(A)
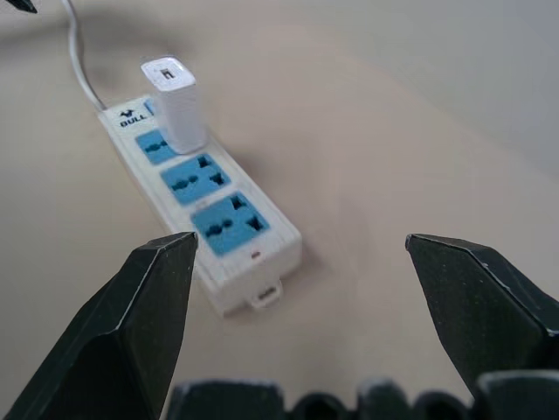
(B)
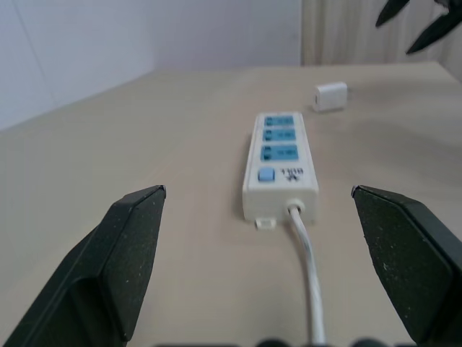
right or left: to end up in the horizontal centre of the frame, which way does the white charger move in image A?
right
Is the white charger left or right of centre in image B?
right
